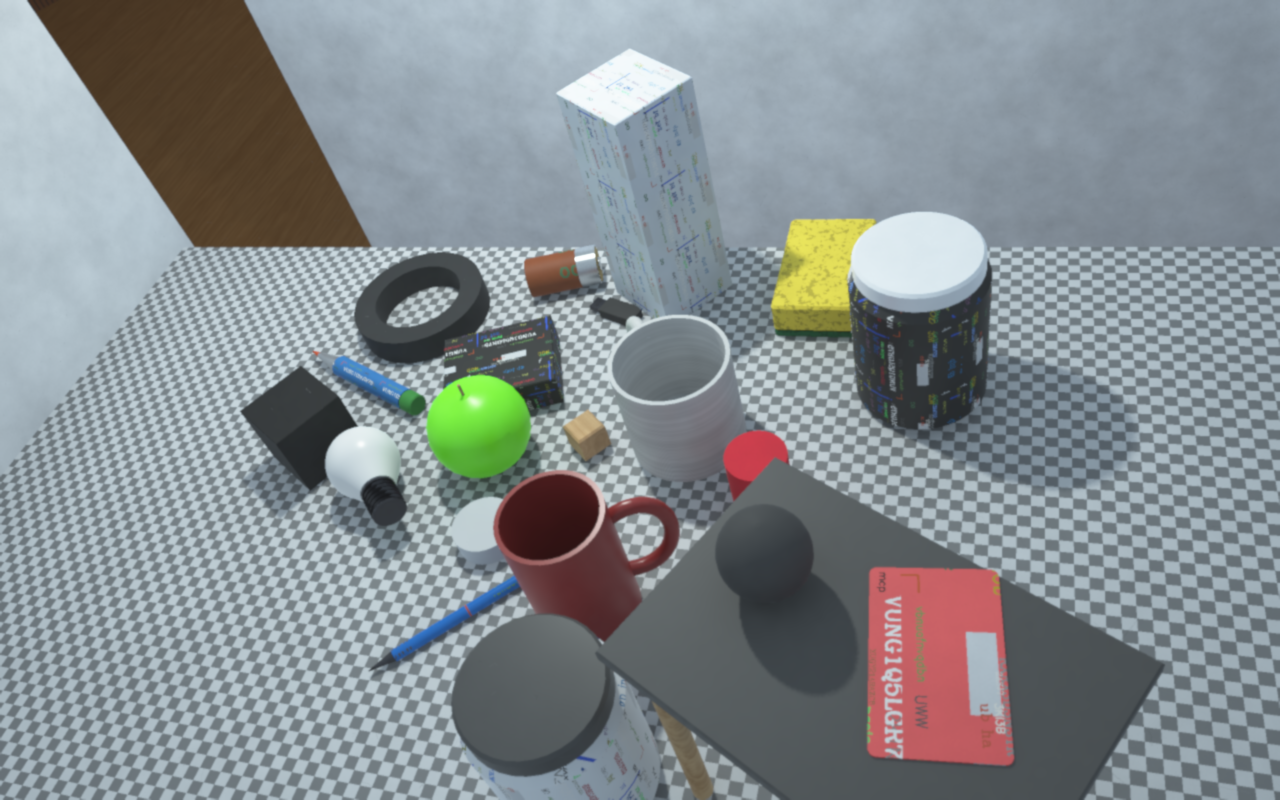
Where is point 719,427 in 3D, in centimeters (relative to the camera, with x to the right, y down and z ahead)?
(5.3, 1.8, 67.7)

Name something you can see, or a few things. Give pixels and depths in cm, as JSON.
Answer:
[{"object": "marker", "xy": [374, 383], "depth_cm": 81.7}, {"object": "cap", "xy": [477, 531], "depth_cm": 69.3}]

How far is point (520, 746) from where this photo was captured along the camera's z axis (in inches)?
18.71

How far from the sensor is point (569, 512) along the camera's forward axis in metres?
0.629

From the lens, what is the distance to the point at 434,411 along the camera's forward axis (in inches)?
28.09

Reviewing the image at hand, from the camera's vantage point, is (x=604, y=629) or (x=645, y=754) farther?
(x=604, y=629)

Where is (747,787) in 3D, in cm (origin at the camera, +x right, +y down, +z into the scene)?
(5.9, 21.1, 55.4)

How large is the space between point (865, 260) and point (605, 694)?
31.3 cm

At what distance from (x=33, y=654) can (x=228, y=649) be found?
0.514 ft

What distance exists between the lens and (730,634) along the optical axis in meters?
0.445

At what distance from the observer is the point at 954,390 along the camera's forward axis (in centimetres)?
65.9

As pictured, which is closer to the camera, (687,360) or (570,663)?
(570,663)

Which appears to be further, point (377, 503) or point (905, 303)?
point (377, 503)

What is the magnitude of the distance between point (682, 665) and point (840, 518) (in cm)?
10.1

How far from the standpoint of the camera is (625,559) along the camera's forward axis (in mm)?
614

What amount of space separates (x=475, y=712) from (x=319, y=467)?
1.111 ft

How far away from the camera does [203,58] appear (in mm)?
2880

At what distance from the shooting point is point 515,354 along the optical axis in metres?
0.789
